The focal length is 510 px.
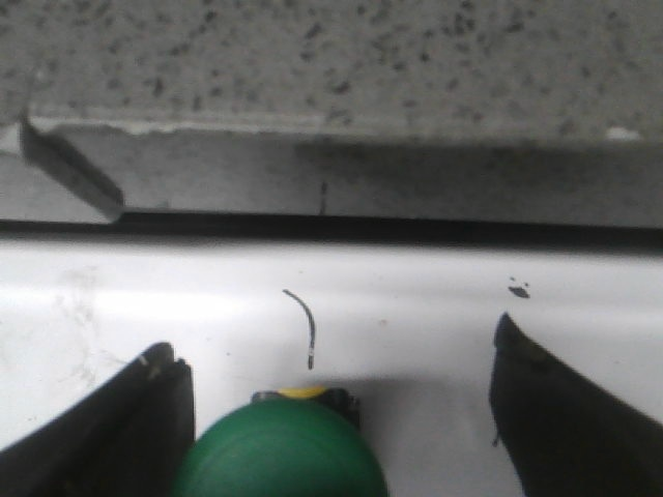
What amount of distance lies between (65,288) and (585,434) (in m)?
0.168

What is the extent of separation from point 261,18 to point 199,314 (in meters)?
0.110

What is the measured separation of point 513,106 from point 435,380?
10.5 cm

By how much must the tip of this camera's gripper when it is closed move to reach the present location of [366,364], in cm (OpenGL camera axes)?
(0.9, -1.0, -5.2)

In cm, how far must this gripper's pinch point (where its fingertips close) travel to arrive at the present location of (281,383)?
5.7

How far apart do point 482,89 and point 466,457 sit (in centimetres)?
11.8

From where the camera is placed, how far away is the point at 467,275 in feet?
0.576

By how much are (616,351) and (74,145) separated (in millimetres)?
166

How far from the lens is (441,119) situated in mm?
87

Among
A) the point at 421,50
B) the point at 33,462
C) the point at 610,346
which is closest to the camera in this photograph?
the point at 33,462

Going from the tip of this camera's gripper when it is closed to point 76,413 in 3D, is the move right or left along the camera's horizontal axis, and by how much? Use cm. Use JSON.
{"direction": "left", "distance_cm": 4.4}

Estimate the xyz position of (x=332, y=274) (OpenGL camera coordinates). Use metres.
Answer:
(0.001, -0.013, -0.178)

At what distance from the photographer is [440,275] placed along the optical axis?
0.578ft

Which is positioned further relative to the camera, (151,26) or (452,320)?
(452,320)

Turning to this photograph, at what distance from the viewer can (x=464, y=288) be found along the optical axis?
0.174 metres

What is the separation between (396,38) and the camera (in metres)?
0.092

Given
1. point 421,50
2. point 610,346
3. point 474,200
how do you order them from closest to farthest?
point 421,50 → point 474,200 → point 610,346

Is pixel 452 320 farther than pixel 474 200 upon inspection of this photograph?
Yes

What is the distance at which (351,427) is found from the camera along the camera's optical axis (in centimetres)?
9.5

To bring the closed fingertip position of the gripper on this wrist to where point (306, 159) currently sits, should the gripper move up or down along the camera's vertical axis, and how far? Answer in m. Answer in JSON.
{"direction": "up", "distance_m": 0.047}

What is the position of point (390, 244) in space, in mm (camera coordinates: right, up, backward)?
(22, -3, -180)

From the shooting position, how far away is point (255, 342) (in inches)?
6.79

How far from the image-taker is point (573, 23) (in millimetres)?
92

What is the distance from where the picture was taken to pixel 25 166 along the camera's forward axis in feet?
0.307

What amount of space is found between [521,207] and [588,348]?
3.11 inches

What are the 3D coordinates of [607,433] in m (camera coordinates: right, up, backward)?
(0.040, -0.028, -0.074)

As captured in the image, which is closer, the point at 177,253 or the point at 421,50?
the point at 421,50
